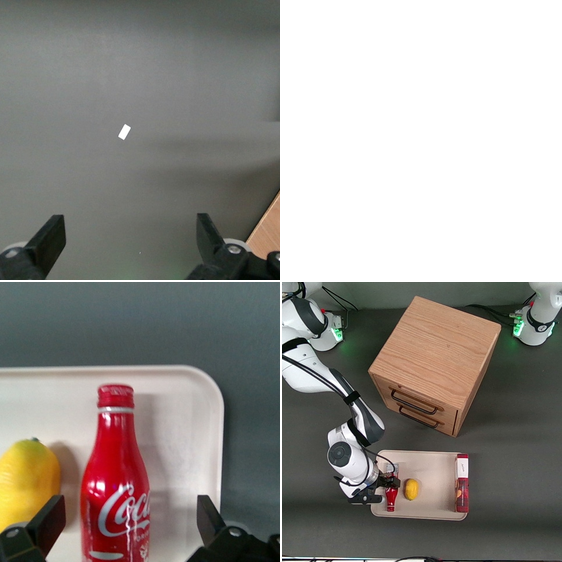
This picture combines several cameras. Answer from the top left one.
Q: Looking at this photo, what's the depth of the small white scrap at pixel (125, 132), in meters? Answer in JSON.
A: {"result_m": 0.566}
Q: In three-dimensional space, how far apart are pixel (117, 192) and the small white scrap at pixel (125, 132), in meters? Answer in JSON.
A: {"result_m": 0.167}
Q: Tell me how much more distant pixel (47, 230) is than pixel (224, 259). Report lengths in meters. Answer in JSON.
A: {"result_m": 0.031}
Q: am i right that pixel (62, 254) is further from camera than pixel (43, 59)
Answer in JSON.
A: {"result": true}
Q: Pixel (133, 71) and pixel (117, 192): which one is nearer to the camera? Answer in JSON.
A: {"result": "pixel (133, 71)"}
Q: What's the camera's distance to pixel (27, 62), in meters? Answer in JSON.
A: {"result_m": 0.529}
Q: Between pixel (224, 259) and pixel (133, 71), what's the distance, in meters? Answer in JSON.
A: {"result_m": 0.489}
